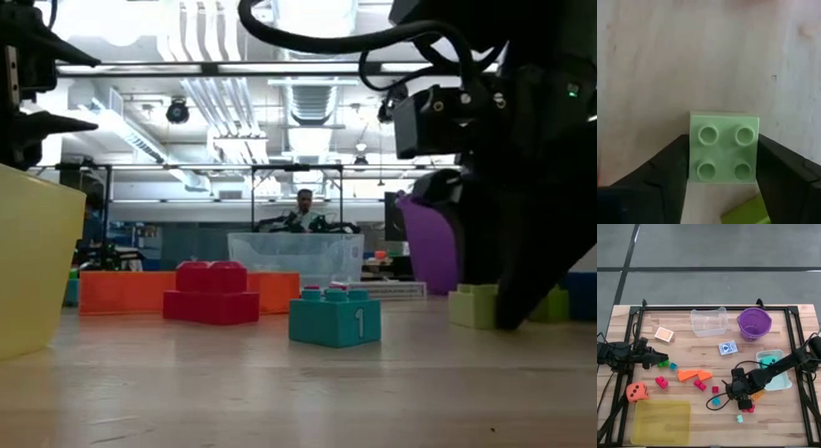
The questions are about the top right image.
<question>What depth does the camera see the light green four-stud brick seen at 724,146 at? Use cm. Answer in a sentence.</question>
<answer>The light green four-stud brick seen at 724,146 appears at a camera distance of 9.4 cm.</answer>
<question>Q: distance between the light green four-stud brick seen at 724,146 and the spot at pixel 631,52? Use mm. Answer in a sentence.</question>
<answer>The vector from the light green four-stud brick seen at 724,146 to the spot at pixel 631,52 has a length of 66 mm.</answer>
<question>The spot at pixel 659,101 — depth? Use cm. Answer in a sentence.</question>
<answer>The spot at pixel 659,101 has a depth from the camera of 10.7 cm.</answer>
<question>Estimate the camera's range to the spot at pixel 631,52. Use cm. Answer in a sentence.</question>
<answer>The spot at pixel 631,52 is at a depth of 10.2 cm.</answer>
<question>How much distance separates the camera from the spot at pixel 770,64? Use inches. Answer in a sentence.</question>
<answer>The spot at pixel 770,64 is at a depth of 4.4 in.</answer>
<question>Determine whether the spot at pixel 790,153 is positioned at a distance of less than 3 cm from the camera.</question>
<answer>no</answer>
